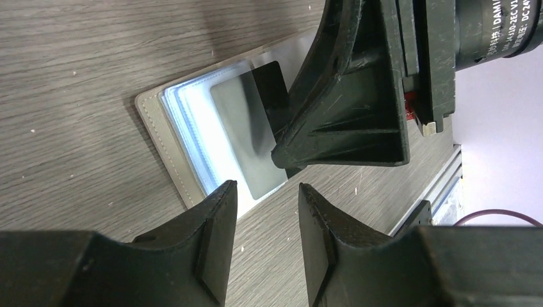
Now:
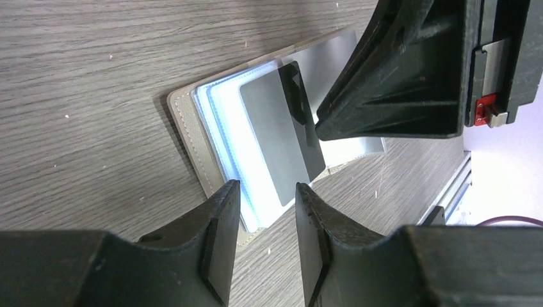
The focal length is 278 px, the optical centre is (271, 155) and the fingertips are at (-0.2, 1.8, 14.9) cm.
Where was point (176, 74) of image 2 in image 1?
[141, 85]
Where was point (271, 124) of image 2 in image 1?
[244, 124]
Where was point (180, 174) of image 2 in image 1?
[148, 180]
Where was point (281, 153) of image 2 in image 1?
[254, 153]
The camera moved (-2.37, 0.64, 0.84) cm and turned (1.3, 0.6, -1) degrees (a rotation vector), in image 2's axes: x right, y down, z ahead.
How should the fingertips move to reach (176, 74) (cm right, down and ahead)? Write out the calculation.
Match in image 1: (141, 85)
Lens distortion: small
With the camera's turn undone = (141, 85) rotated by (-1.3, -0.6, 1) degrees = (139, 89)
Shift in x = 139 - 176 = -37 px
Pixels from centre = 139 - 271 = -132 px
Depth = (focal length * move right - pixels from centre * move ahead) / shift = (278 * (-2.37) - (-132) * 0.84) / (-37) = (-658.86 - (-110.88)) / (-37) = -547.98 / (-37) = 14.8 cm
Right of the camera = (x - centre x) * depth / focal length = (176 - 271) * 14.8 / 278 = -5.1 cm
Down from the camera = (y - centre y) * depth / focal length = (74 - 155) * 14.8 / 278 = -4.3 cm
From the fingertips = (right, down, depth) - fingertips = (-5.1, -4.3, 14.8) - (-0.2, 1.8, 14.9) = (-4.9, -6.1, -0.1) cm
If I closed now, would that point be between the fingertips? no
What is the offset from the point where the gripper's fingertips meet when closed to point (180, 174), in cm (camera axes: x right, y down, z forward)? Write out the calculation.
Match in image 1: (148, 180)
Lens distortion: small
With the camera's turn undone = (148, 180) rotated by (-1.3, -0.6, 1) degrees = (144, 184)
Shift in x = 144 - 180 = -36 px
Pixels from centre = 144 - 271 = -127 px
Depth = (focal length * move right - pixels from centre * move ahead) / shift = (278 * (-2.37) - (-127) * 0.84) / (-36) = (-658.86 - (-106.68)) / (-36) = -552.18 / (-36) = 15.3 cm
Right of the camera = (x - centre x) * depth / focal length = (180 - 271) * 15.3 / 278 = -5.0 cm
Down from the camera = (y - centre y) * depth / focal length = (174 - 155) * 15.3 / 278 = 1.0 cm
From the fingertips = (right, down, depth) - fingertips = (-5.0, 1.0, 15.3) - (-0.2, 1.8, 14.9) = (-4.8, -0.8, 0.4) cm
If I closed now, would that point be between the fingertips? maybe
